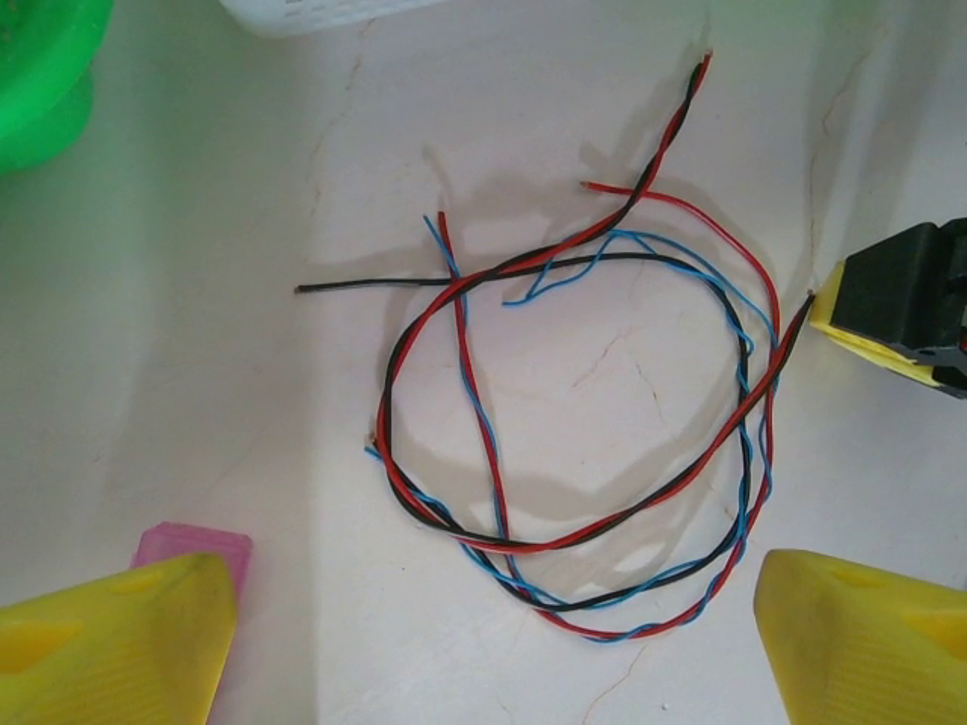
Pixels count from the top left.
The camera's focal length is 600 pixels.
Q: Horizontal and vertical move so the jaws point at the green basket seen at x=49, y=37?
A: Left by 118mm and up by 82mm
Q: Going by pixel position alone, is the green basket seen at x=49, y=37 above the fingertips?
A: Yes
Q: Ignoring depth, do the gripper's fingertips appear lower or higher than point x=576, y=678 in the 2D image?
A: Higher
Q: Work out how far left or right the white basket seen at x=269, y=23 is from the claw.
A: Left by 93mm
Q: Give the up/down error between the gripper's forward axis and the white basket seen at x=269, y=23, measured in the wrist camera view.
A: Up by 93mm
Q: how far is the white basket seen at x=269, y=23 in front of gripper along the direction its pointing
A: Roughly 213mm
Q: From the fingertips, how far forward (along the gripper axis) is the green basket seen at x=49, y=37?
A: Roughly 108mm
